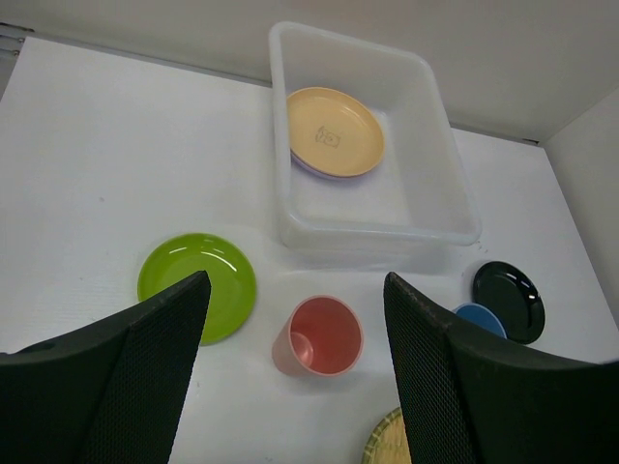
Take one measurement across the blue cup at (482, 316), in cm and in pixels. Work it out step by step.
Real span ≈ 6.2 cm
Edge pixels: (460, 306), (502, 326)
Span in pixels = √((502 - 460)² + (326 - 306)²) = 47 px
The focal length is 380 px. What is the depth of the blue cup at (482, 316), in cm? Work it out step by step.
Depth = focal length × real span / span in pixels = 380 × 6.2 / 47 = 50.1 cm
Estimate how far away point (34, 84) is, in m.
0.565
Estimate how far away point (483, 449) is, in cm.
6.9
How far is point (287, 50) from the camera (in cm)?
64.7
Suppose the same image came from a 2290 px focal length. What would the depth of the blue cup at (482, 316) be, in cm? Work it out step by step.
Depth = focal length × real span / span in pixels = 2290 × 6.2 / 47 = 302.1 cm
